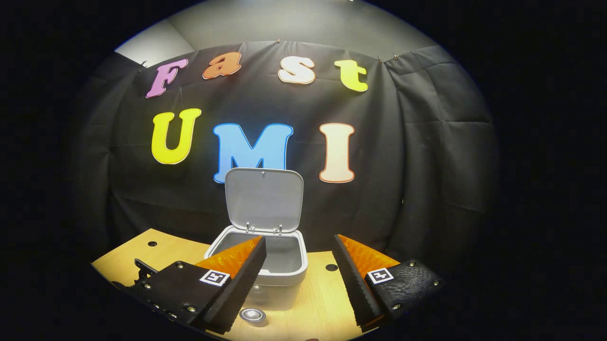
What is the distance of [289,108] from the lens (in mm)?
618

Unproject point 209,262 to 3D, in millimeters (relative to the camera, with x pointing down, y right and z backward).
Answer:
(74, -66, -79)

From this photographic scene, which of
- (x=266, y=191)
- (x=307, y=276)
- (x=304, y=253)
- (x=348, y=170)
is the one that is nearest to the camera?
(x=304, y=253)

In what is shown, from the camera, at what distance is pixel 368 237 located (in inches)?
29.24

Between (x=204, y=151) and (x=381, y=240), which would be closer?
(x=204, y=151)

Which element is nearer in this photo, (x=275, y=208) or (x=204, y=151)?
(x=275, y=208)

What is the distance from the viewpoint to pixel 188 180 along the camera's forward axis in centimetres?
55.8

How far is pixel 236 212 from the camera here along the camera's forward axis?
0.357 metres

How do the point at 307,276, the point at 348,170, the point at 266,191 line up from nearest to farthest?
the point at 266,191, the point at 307,276, the point at 348,170

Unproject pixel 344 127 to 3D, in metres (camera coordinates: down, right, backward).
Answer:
(-0.245, 0.204, -0.659)

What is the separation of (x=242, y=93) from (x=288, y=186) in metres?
0.549

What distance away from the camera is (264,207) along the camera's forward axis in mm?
368

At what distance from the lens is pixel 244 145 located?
1.973 ft

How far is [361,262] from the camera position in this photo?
86 millimetres

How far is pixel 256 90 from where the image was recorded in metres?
0.581

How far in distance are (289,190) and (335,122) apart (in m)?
0.458

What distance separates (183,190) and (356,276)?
753 millimetres

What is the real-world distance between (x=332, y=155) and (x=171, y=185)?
78.0cm

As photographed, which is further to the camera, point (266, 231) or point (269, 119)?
point (269, 119)

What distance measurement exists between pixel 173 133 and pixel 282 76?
60.6cm

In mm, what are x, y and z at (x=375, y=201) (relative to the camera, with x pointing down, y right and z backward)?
(166, 394, -720)

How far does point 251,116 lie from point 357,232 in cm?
83.8

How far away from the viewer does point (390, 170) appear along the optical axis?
0.710 m
